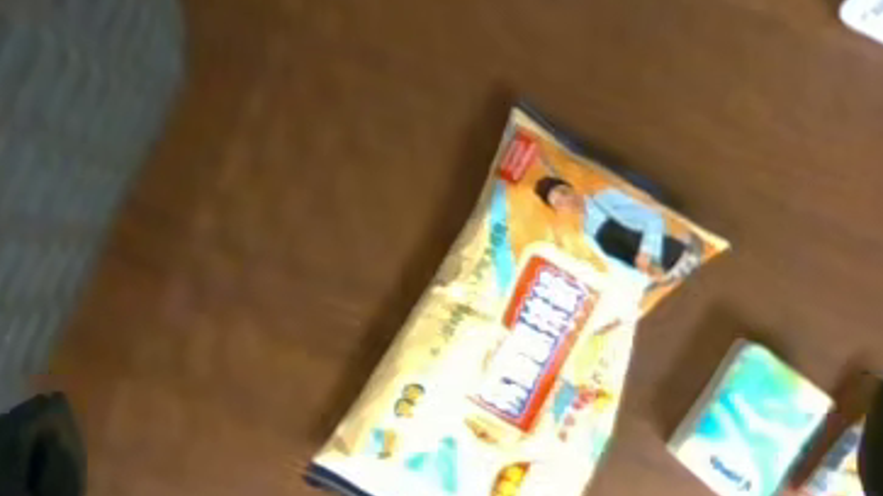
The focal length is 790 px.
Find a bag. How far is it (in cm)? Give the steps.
Pixel: (463, 451)
Endpoints: (422, 299), (617, 410)
Size in pixels = sqrt((617 - 422)^2 + (410 - 299)^2) = 224 px
Physical size ≈ 11.5 cm
Depth = focal length * physical size / size in pixels = 790 * 11.5 / 224 = 40.6 cm
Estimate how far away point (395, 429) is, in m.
0.399
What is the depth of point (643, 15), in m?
0.479
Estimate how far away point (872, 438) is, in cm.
9.4
